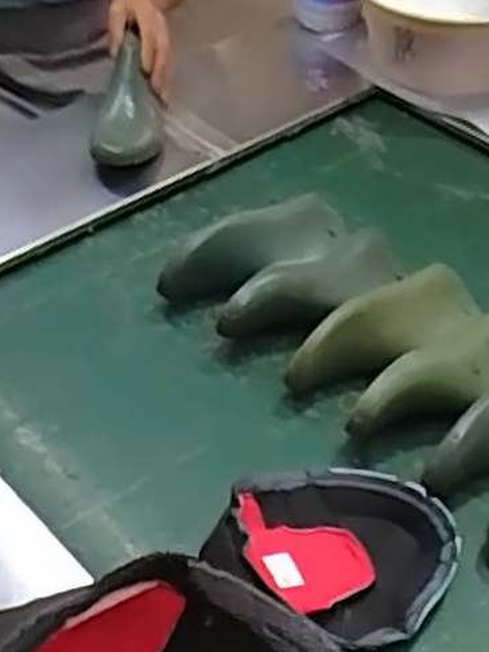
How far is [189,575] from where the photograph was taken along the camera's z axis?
0.332 m

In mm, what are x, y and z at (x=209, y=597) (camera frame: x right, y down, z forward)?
(-13, 99, 335)

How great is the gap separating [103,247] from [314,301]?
286mm

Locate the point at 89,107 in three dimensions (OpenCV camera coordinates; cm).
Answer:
(-20.9, -29.4, 137.3)

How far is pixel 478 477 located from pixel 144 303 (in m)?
0.428

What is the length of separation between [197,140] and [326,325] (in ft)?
1.345

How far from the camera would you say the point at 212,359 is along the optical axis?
3.370 feet

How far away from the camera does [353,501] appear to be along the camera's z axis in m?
0.837

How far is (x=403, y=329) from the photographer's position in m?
0.955

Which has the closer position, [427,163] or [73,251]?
[73,251]

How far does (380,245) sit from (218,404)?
282 millimetres

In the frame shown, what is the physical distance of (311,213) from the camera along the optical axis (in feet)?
3.728

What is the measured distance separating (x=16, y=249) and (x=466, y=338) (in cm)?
54.0

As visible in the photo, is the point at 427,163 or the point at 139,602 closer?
the point at 139,602

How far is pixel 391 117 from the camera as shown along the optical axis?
1.353 metres

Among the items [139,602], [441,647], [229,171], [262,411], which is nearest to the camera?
[139,602]

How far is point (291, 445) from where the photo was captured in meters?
0.942

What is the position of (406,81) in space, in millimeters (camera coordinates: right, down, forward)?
(240, -355, 1438)

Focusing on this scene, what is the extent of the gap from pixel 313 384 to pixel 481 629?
0.321m

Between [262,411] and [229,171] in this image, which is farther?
[229,171]

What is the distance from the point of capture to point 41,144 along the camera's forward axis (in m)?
1.329

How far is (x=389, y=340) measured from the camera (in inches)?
37.56

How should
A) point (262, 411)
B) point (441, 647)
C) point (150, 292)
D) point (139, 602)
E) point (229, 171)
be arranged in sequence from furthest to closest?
point (229, 171)
point (150, 292)
point (262, 411)
point (441, 647)
point (139, 602)
